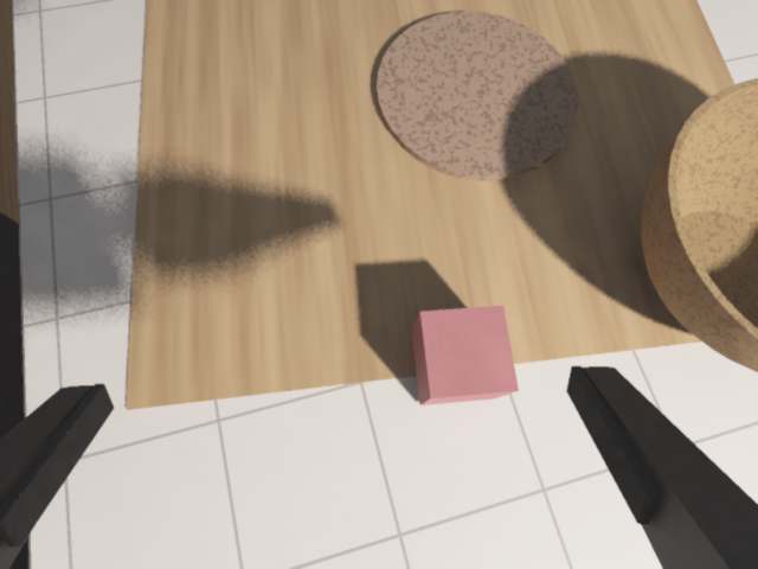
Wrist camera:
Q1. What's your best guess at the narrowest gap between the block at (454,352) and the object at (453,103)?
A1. ~7 cm

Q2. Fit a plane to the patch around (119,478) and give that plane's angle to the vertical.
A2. ~90°

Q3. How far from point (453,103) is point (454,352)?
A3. ~12 cm

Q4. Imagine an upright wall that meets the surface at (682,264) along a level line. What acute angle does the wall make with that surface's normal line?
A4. ~86°

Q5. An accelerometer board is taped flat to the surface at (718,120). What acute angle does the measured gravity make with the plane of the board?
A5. ~15°

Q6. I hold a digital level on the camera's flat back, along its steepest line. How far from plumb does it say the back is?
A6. ~71°

